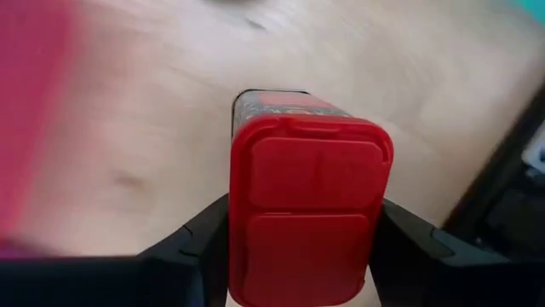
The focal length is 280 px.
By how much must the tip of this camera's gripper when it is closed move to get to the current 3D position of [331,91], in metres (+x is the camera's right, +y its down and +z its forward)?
(0.027, -0.059, 0.068)

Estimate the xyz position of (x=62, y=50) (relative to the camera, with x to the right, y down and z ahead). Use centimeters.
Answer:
(-12.5, -6.2, 16.1)

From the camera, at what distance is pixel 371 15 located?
0.17 metres

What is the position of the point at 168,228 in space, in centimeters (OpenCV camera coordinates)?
(-7.4, 5.2, 19.4)

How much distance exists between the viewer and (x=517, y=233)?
17.1cm

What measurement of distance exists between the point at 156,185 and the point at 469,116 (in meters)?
0.22

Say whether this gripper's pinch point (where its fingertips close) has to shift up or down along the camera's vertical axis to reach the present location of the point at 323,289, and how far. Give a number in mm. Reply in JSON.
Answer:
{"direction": "down", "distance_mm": 24}

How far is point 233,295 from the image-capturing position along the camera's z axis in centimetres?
8.5

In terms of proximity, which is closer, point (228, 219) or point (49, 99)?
point (228, 219)

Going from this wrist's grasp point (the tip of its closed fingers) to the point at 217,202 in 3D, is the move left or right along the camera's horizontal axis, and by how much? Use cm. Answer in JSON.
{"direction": "left", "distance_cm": 2.9}

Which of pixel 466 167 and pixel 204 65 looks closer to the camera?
pixel 204 65

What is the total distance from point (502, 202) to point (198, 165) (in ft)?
0.65

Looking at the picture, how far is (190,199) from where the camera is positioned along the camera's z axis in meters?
0.19

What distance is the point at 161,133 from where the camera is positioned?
0.18m

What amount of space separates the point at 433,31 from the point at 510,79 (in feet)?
0.21

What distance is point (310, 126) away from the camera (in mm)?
71

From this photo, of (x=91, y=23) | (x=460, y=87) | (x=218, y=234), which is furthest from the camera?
(x=460, y=87)

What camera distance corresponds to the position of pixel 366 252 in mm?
85

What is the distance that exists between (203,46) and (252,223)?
129 mm

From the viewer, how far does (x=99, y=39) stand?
161mm

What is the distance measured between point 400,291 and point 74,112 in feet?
0.65

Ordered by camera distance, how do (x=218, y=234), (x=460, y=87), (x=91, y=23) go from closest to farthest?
(x=218, y=234) < (x=91, y=23) < (x=460, y=87)

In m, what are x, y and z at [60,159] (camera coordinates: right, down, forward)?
(-0.139, 0.003, 0.178)

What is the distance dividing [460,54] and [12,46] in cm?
27.4

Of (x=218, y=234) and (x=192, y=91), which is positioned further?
(x=192, y=91)

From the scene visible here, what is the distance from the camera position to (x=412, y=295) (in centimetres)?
7.0

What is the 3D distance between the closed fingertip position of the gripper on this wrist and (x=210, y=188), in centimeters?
9.6
